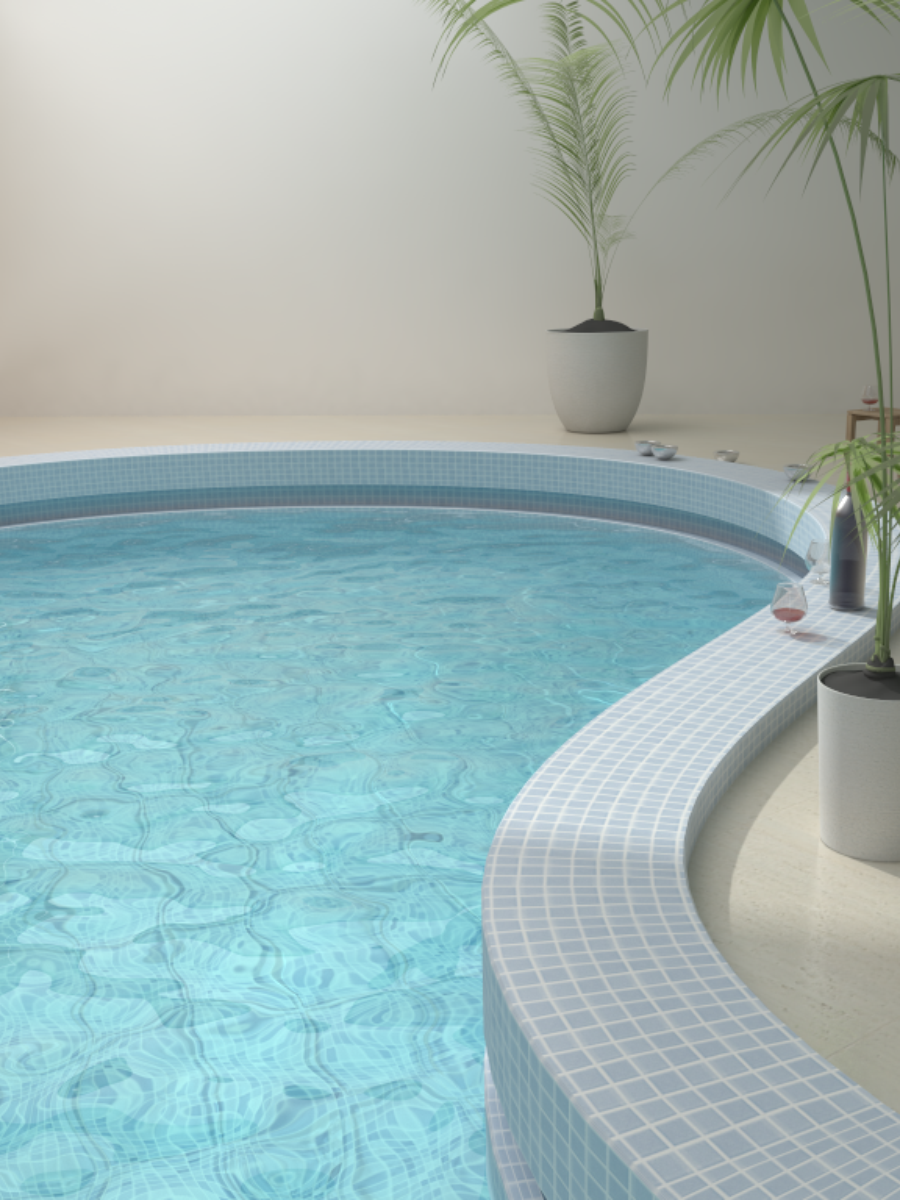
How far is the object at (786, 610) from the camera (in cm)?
388.5
